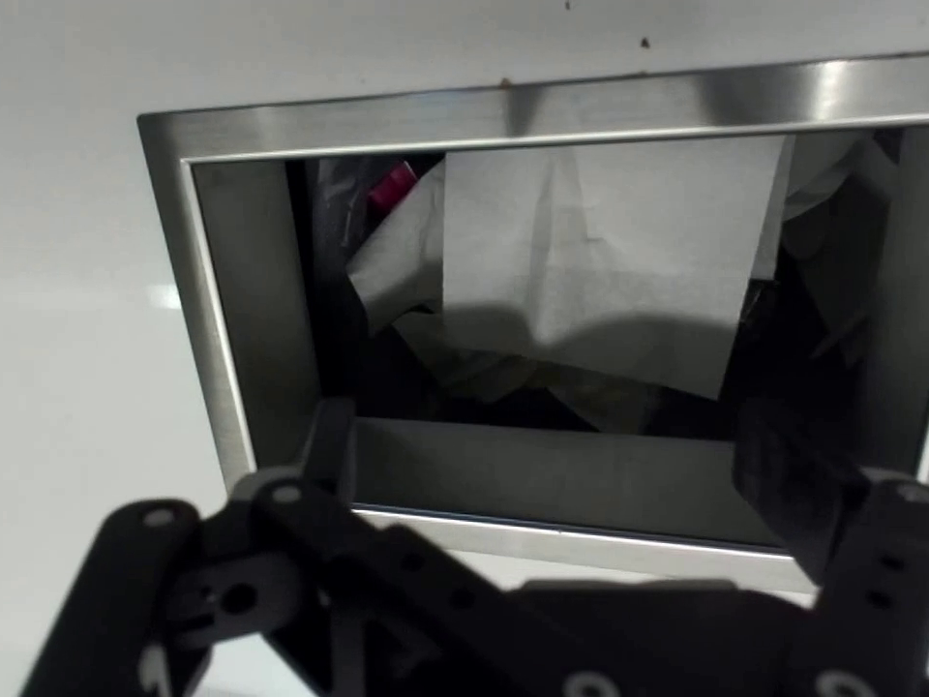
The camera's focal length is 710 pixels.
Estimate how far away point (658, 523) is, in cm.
28.4
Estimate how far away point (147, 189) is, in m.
0.281
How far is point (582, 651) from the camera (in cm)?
7.4
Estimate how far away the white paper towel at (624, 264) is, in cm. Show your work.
True size ≈ 14.7 cm
Endpoints: (444, 261), (754, 267)
Size in pixels = √((754 − 444)² + (267 − 261)²) = 310 px
Depth = focal length × true size / size in pixels = 710 × 14.7 / 310 = 33.7 cm
